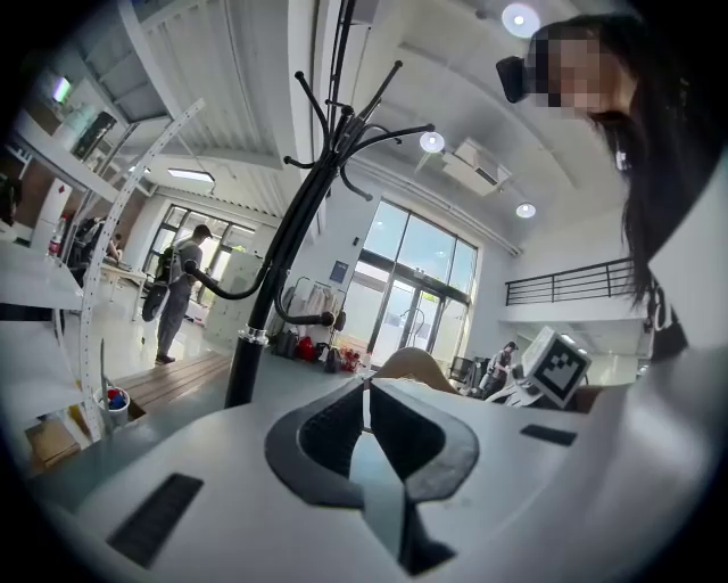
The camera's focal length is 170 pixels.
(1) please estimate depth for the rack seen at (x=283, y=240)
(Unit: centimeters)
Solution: Looks like 27.0 centimeters.
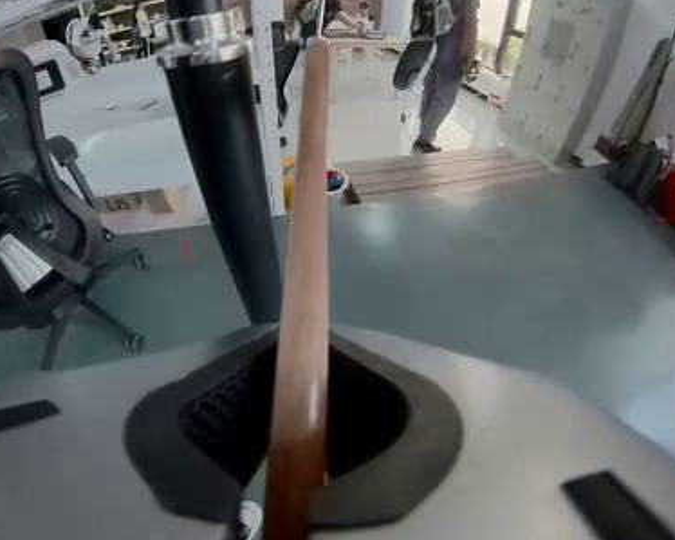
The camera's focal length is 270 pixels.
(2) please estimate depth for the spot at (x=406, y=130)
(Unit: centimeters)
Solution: Looks like 251.9 centimeters.
